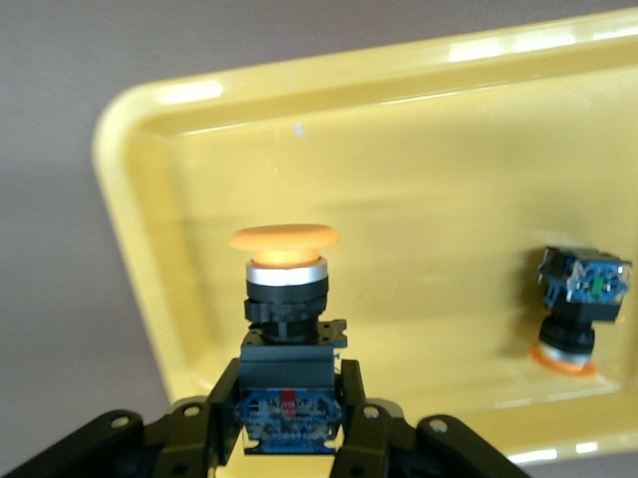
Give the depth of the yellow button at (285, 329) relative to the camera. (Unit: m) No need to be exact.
0.13
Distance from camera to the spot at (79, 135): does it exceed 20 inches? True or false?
false
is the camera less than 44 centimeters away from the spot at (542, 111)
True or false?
true
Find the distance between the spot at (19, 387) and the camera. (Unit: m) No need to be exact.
0.25
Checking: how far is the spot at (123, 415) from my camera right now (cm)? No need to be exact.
11
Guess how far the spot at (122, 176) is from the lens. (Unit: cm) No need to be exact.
19
